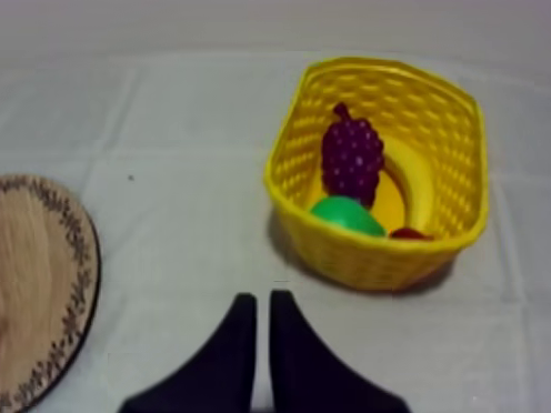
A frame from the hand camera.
I'm trying to figure out if the banana located at <416, 180> or the yellow basket located at <372, 267> is closer to the camera. Which? Reply in plain English. The yellow basket, it seems.
What's the depth to the surface at <204, 82>? Reply in plain English. Roughly 56 cm.
What distance is the surface at <68, 247> from the camera at? Reply in plain English. The surface at <68, 247> sits about 40 cm away.
In this image, which is closer: the surface at <28, 339> or the surface at <437, 254>? Reply in plain English. It looks like the surface at <437, 254> is nearer.
Which of these is closer to the viewer: the surface at <124, 147> or the surface at <438, 285>? Reply in plain English. The surface at <438, 285>, it seems.
How far away from the viewer does the surface at <502, 365> sit? Reply in plain English. Looks like 33 cm.
